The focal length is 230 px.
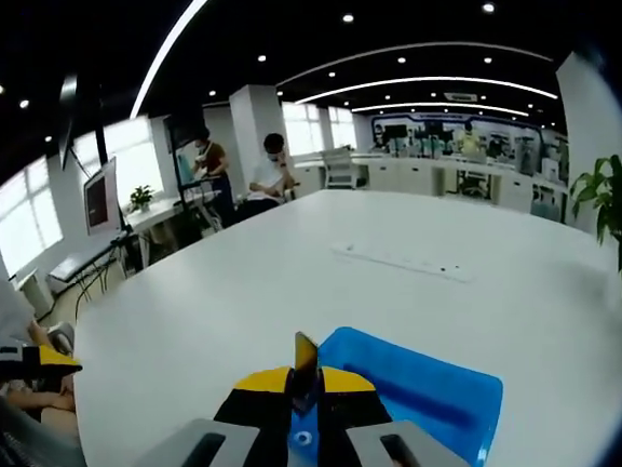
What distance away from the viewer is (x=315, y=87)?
13.473 feet

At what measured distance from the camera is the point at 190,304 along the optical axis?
356 millimetres

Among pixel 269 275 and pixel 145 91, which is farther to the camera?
pixel 145 91

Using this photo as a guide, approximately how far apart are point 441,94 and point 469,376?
5.636 metres

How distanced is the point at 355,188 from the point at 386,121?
3.875m

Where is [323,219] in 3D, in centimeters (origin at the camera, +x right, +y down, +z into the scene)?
(3.7, -4.1, 69.0)

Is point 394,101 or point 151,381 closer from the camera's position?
point 151,381

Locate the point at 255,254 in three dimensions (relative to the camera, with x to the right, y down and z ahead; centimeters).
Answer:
(-13.0, 4.8, 52.1)

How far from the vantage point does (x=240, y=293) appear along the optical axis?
37.3 centimetres

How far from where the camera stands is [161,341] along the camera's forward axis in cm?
26.6

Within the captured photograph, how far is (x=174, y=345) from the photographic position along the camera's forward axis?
259mm

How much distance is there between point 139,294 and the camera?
0.406m

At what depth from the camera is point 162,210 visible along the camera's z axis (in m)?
1.820

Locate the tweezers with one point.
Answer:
(306, 359)

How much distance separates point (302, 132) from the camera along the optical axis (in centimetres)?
523.9

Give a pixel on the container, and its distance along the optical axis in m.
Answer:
(420, 397), 0.153 m

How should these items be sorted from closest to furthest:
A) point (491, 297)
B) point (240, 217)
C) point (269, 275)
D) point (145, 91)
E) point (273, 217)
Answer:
point (491, 297), point (269, 275), point (273, 217), point (240, 217), point (145, 91)

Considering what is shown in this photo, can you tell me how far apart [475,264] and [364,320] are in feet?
0.857

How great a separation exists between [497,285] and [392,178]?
228.5 centimetres
